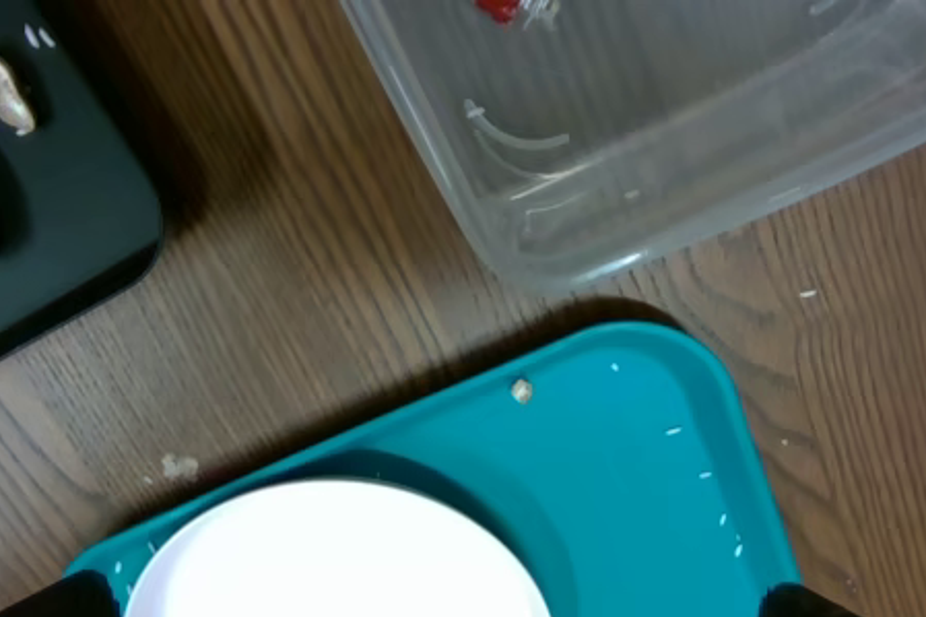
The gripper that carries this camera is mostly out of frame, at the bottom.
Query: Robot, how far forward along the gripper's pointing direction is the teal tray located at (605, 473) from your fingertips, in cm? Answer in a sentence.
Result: The axial distance from the jaws to the teal tray located at (605, 473) is 16.6 cm.
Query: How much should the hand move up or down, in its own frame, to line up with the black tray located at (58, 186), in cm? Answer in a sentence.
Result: The up/down offset of the black tray located at (58, 186) from the tool axis, in the gripper's own frame, is 2.7 cm up.
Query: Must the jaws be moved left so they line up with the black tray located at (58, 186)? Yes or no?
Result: Yes
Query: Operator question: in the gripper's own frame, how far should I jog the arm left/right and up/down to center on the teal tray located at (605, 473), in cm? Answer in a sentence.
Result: In the end effector's frame, pointing the fingers straight at the teal tray located at (605, 473) calls for a shift of 7.0 cm right and 9.0 cm down.
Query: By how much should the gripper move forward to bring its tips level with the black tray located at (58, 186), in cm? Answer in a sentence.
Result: The approach-axis offset between the TCP and the black tray located at (58, 186) is 17.3 cm.
